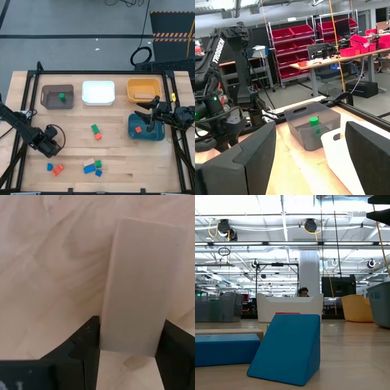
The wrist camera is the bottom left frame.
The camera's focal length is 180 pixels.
Prompt: Point 76,234 from the pale wood bar at 143,284, distance?
a: 2 cm
b: 5 cm
c: 11 cm
Response: b

Prompt: Looking at this photo, what's the depth of the pale wood bar at 143,284?
a: 4 cm
b: 8 cm
Response: b

Prompt: Looking at this photo, what's the depth of point 24,251?
a: 5 cm
b: 11 cm
Response: b

Prompt: What is the direct line distance between point 109,220 and point 153,222?
a: 4 cm
b: 1 cm
c: 2 cm
Response: a

Prompt: Tell me: point 153,222 or point 10,329, which is nearer the camera?
a: point 10,329
b: point 153,222
Response: b

